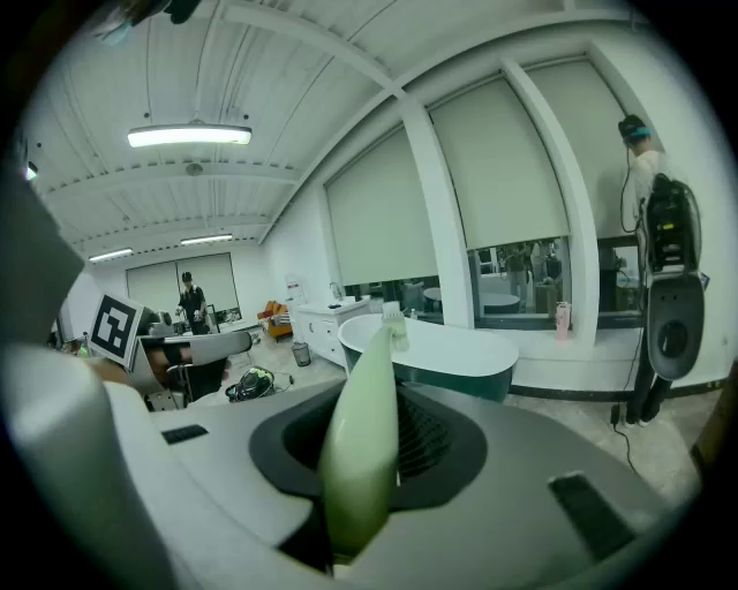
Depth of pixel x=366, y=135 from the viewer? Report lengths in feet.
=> 5 feet
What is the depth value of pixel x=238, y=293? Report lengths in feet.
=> 15 feet
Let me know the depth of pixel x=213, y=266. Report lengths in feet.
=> 14 feet
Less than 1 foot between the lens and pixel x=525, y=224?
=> no
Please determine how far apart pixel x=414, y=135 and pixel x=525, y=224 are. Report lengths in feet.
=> 4 feet
